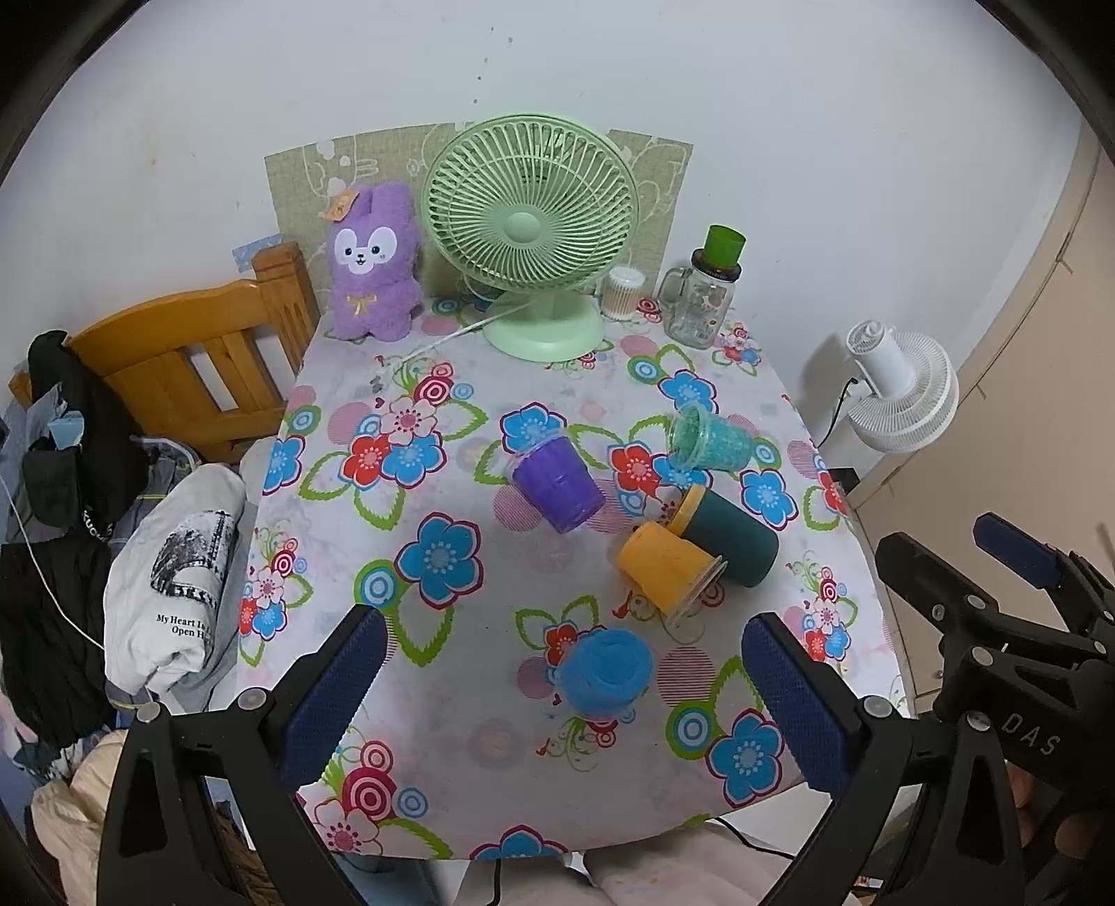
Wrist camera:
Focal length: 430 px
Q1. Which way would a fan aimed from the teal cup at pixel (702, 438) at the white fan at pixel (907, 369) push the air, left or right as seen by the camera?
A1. Right

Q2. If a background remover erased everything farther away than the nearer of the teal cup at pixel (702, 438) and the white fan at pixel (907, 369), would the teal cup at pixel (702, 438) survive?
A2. Yes

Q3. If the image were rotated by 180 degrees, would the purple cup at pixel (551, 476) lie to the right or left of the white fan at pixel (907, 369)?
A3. Right

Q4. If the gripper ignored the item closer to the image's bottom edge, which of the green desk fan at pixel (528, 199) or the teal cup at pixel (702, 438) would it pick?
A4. The green desk fan

